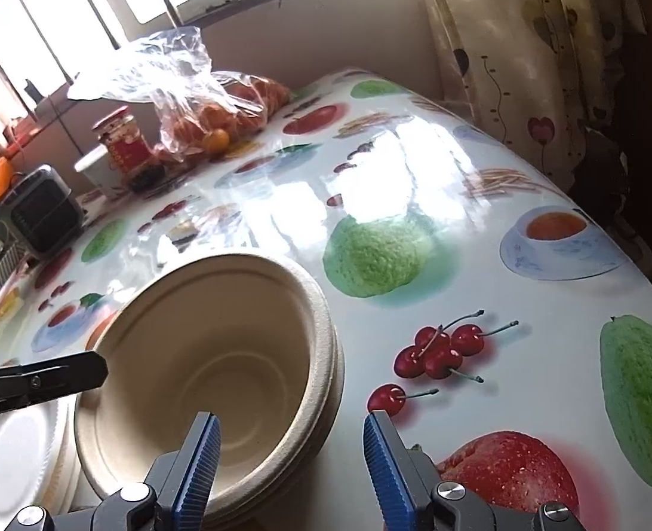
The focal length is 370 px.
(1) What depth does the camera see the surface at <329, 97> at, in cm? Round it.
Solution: 53
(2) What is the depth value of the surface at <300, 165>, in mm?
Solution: 385
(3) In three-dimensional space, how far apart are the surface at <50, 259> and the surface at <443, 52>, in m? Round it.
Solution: 0.82
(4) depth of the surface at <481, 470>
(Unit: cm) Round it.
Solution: 13
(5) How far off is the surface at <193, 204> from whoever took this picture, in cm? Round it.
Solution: 40
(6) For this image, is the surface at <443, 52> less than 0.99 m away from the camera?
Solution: yes
